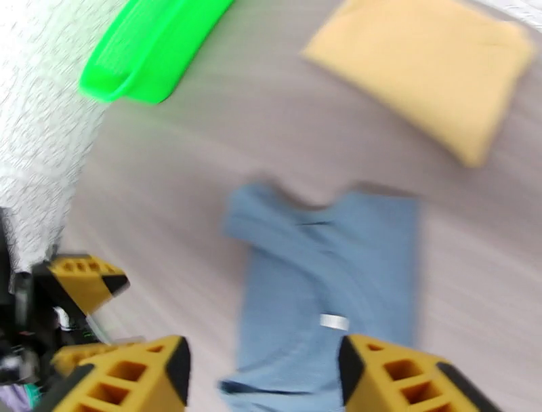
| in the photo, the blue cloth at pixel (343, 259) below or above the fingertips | Above |
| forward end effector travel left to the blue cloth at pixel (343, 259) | 6 inches |
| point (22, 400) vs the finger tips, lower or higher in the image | Lower |
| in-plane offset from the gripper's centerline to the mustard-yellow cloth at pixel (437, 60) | 6 inches to the right and 5 inches up |
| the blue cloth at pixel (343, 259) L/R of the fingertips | Right |
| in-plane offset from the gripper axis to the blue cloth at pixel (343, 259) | 3 inches to the right and 3 inches down |
